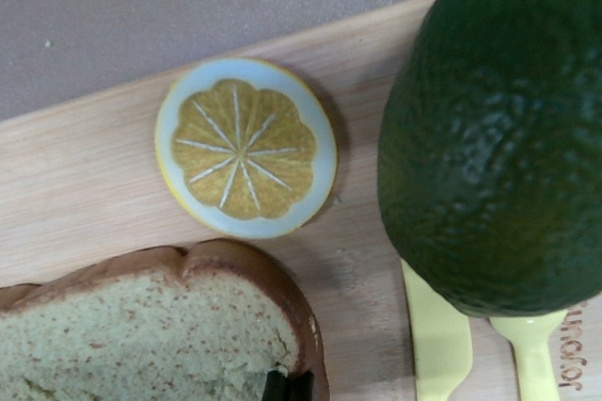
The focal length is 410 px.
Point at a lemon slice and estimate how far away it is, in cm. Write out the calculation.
Pixel: (246, 149)
Edge pixels: (204, 64), (287, 231)
Size in pixels = sqrt((287 - 204)^2 + (231 - 64)^2) = 186 px
True size: about 5.8 cm
Distance = focal length * true size / size in pixels = 410 * 5.8 / 186 = 12.8 cm
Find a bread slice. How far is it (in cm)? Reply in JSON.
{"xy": [146, 342], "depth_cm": 15.1}
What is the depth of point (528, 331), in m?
0.148
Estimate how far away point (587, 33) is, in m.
0.061
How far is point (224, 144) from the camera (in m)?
0.132
